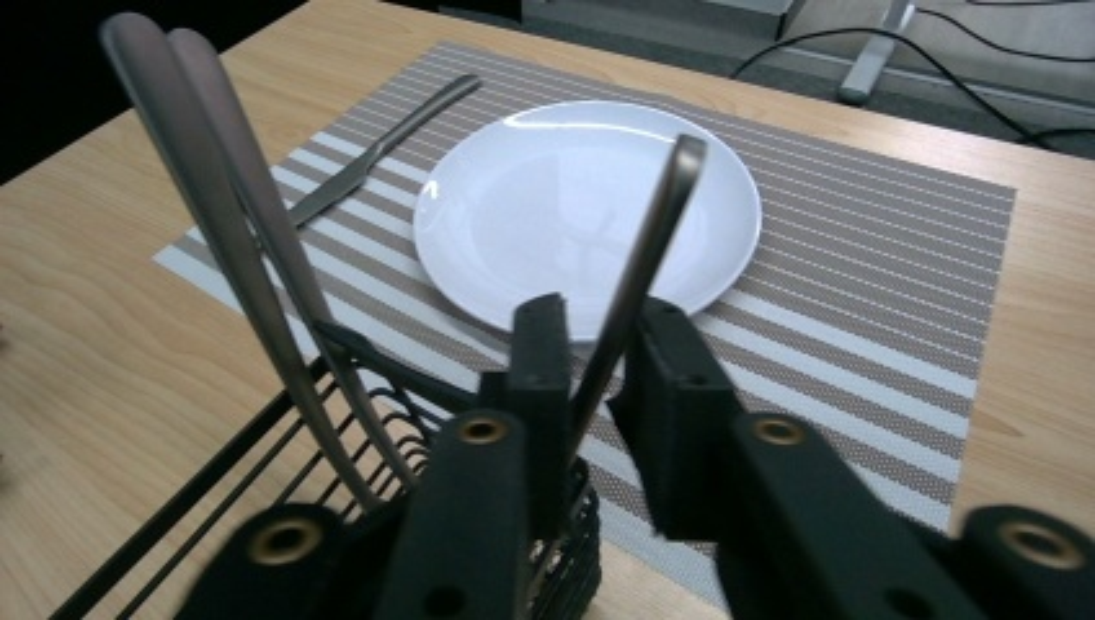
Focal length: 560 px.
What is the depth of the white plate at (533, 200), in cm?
33.0
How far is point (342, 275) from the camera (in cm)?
33.8
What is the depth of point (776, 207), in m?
0.338
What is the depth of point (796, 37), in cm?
155.8
